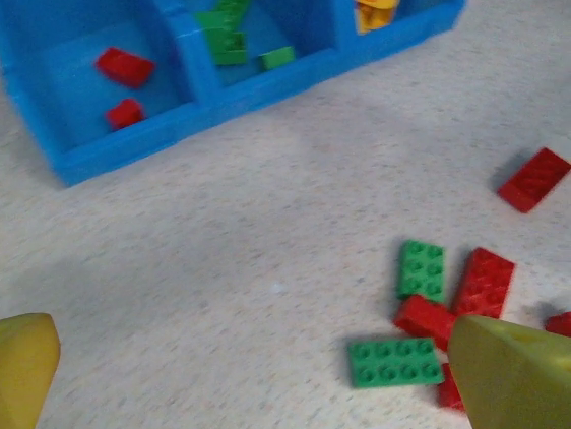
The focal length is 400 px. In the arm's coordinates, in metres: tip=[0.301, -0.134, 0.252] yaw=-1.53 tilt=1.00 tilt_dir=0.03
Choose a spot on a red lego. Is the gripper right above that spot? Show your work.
Red lego: at (537, 177)
Spot straight below the gripper: (250, 396)
Gap right in the image ≈ 0.265 m
Gap up in the image ≈ 0.178 m
Image right, in the arm's axes = (cos(yaw), sin(yaw)) = (cos(-1.53), sin(-1.53)) = (0.041, -0.999)
Image up, in the arm's axes = (-sin(yaw), cos(yaw)) = (0.999, 0.041)
Move = gap right · image right + gap up · image up = 0.265 · (0.041, -0.999) + 0.178 · (0.999, 0.041) = (0.189, -0.257) m
New position = tip + move = (0.301, -0.134) + (0.189, -0.257) = (0.490, -0.391) m
Distance to move = √(0.189² + (-0.257)²) = 0.319 m
Lined up (within 0.02 m)? 0.319 ≥ 0.02, so no
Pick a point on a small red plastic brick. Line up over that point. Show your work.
Small red plastic brick: at (484, 288)
Spot straight below the gripper: (250, 396)
Gap right in the image ≈ 0.188 m
Gap up in the image ≈ 0.076 m
Image right, in the arm's axes = (cos(yaw), sin(yaw)) = (cos(-1.53), sin(-1.53)) = (0.041, -0.999)
Image up, in the arm's axes = (-sin(yaw), cos(yaw)) = (0.999, 0.041)
Move = gap right · image right + gap up · image up = 0.188 · (0.041, -0.999) + 0.076 · (0.999, 0.041) = (0.084, -0.185) m
New position = tip + move = (0.301, -0.134) + (0.084, -0.185) = (0.385, -0.319) m
Distance to move = √(0.084² + (-0.185)²) = 0.203 m
Lined up before the move (within 0.02 m)? 0.203 ≥ 0.02, so no
